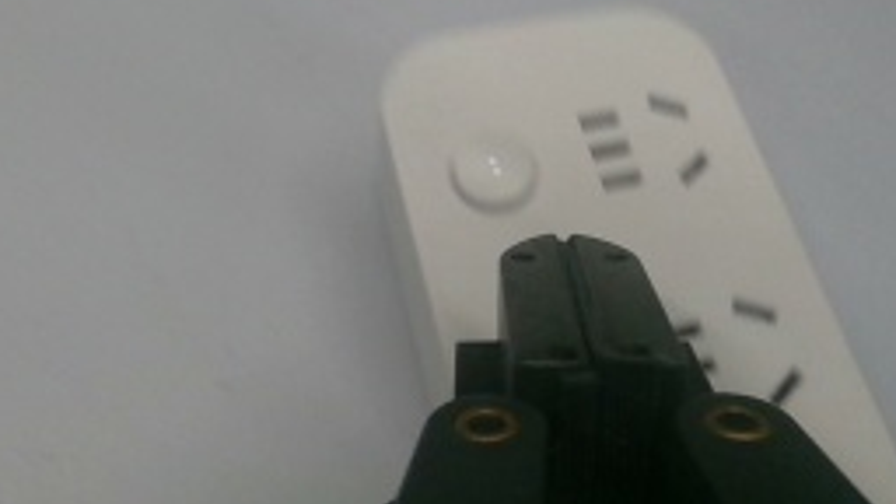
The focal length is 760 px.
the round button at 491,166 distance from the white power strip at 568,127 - 0.02 metres.
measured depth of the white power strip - 0.14 metres.
